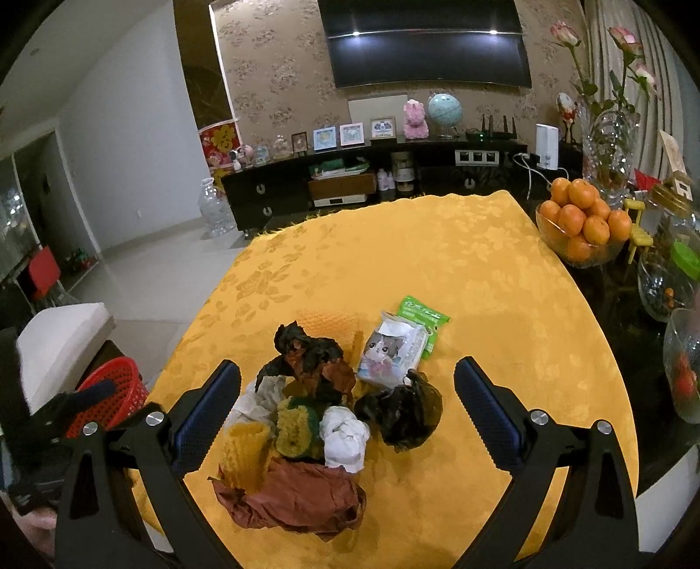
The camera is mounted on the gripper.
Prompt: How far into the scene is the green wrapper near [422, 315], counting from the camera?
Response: Close to 280 mm.

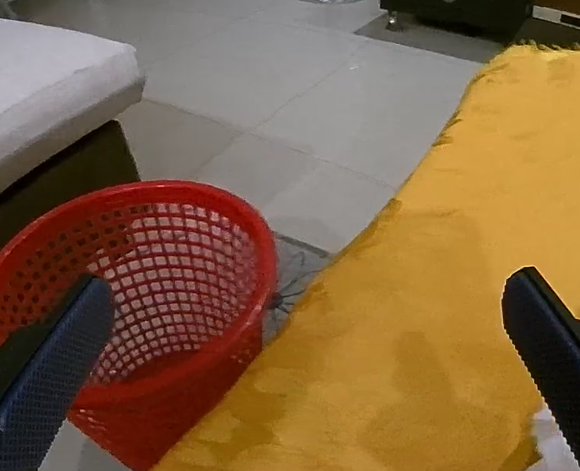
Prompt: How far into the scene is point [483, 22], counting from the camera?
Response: Close to 1289 mm.

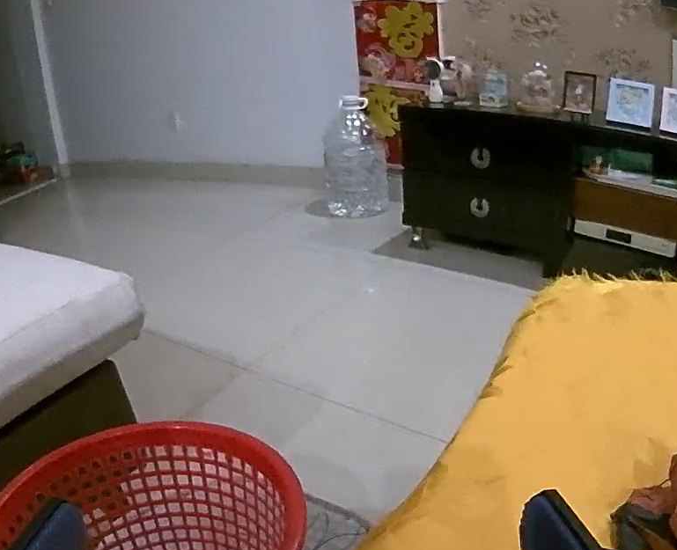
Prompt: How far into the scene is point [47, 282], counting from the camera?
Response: Close to 569 mm.

